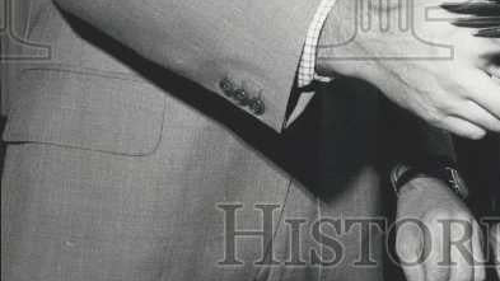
Tell me the distance from the camera to the wristwatch. In meters, please. No need to be exact. Leave out the unit.
1.9
